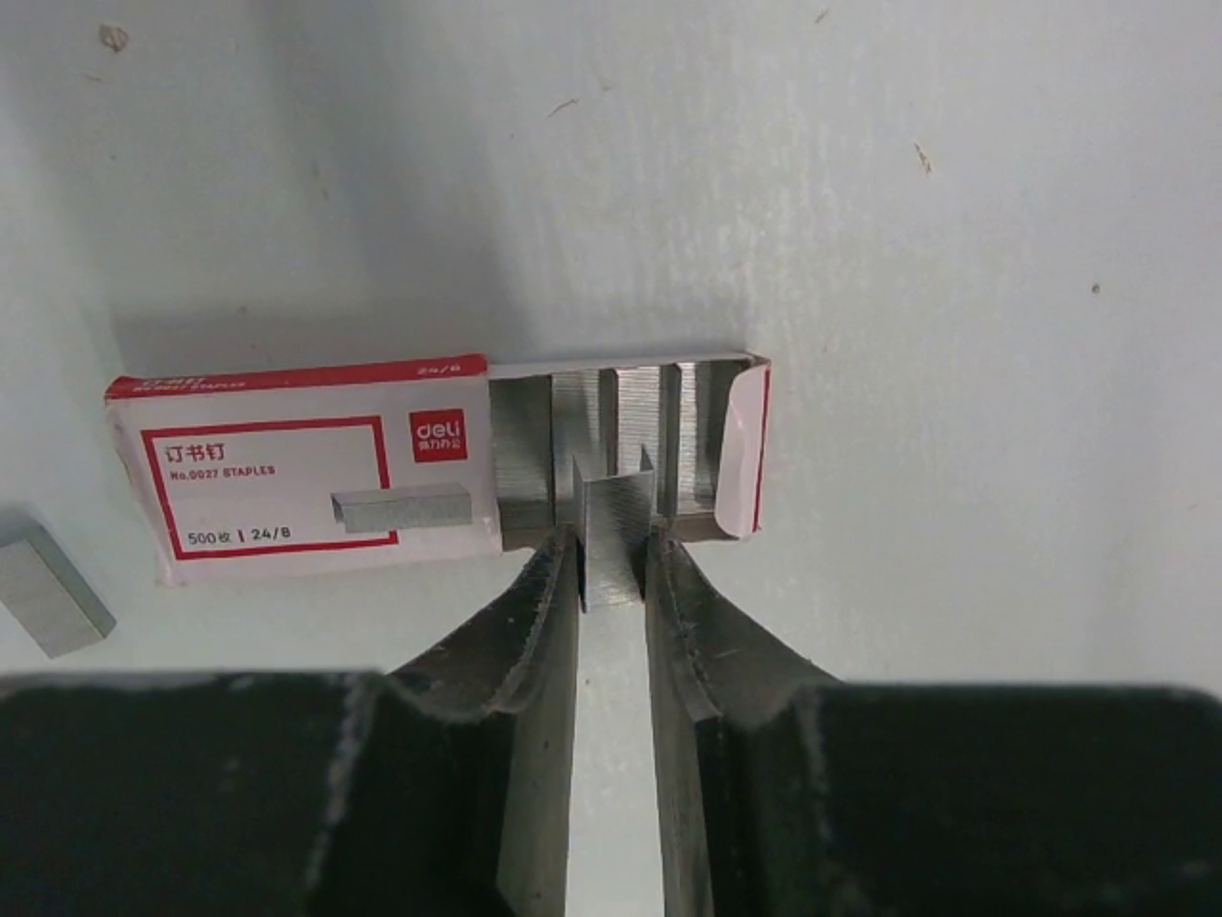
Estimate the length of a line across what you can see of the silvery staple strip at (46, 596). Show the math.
True span ≈ 1.5 cm
Opposite edges: (17, 620), (77, 572)
Apparent span = √((77 - 17)² + (620 - 572)²) = 77 px
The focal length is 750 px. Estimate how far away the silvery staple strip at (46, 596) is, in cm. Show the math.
Depth = focal length · true span / apparent span = 750 · 1.5 / 77 = 14.6 cm
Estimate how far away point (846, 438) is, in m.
0.164
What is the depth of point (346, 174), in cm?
13.1
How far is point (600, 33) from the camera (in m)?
0.127
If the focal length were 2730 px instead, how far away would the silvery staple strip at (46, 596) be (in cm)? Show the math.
Depth = focal length · true span / apparent span = 2730 · 1.5 / 77 = 53.2 cm
